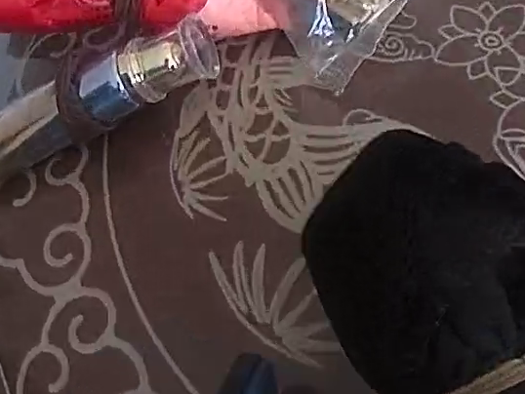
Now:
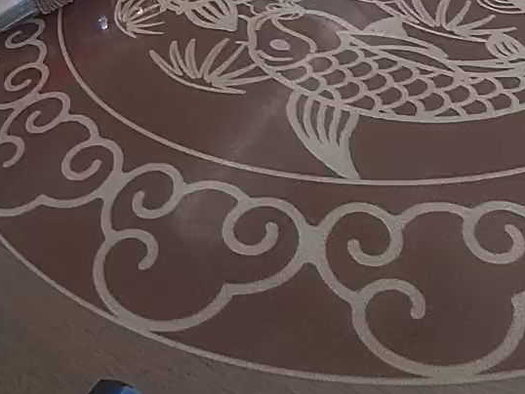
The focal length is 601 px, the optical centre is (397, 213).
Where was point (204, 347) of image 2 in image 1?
out of view
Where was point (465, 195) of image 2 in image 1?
out of view
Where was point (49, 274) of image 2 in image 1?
out of view
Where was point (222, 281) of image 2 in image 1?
out of view
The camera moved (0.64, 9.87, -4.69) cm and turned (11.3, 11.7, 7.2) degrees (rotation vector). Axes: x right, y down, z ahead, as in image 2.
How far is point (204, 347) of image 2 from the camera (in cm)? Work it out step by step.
In image 1: out of view, so can't triangulate
Depth by eye ≈ 12.0 cm
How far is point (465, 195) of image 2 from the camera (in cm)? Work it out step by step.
In image 1: out of view, so can't triangulate
Depth by eye ≈ 14.4 cm
